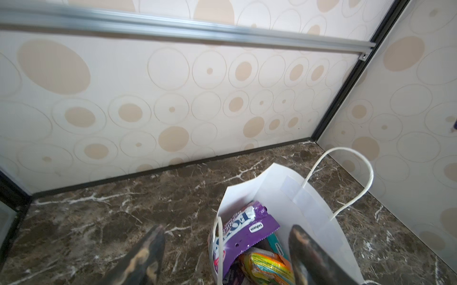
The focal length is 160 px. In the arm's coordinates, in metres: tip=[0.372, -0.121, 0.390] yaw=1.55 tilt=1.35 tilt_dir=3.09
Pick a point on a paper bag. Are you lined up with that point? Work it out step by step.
Paper bag: at (309, 209)
Spot straight below the gripper: below the image
Offset right in the image: about 0.169 m
Offset up in the image: about 0.106 m
Image right, in the arm's axes = (cos(yaw), sin(yaw)) = (cos(1.55), sin(1.55)) = (0.021, 1.000)
Image up, in the arm's axes = (-sin(yaw), cos(yaw)) = (-1.000, 0.021)
Move = offset right * image right + offset up * image up = 0.169 * (0.021, 1.000) + 0.106 * (-1.000, 0.021) = (-0.102, 0.171) m
Target = tip + move = (0.372, -0.121) + (-0.102, 0.171) = (0.270, 0.050) m
Length of the move = sqrt((-0.102)^2 + 0.171^2) = 0.199 m
Lined up (within 0.02 m)? 0.199 >= 0.02, so no
